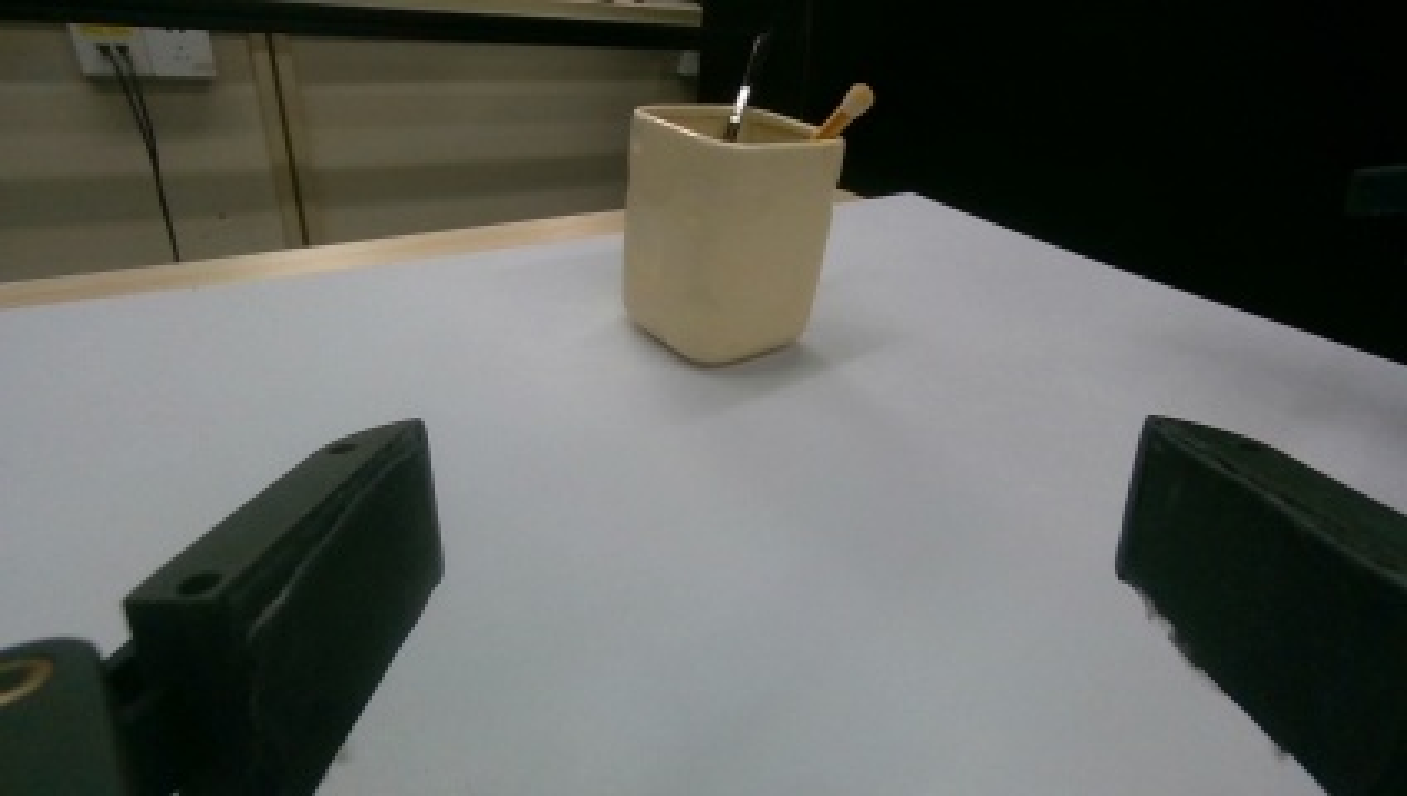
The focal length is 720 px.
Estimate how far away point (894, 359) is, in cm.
39.7
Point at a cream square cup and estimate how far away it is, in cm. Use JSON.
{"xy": [731, 200], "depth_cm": 31.1}
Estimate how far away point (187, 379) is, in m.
0.301
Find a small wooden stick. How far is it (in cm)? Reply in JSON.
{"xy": [857, 101], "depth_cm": 33.3}
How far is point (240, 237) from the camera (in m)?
1.319
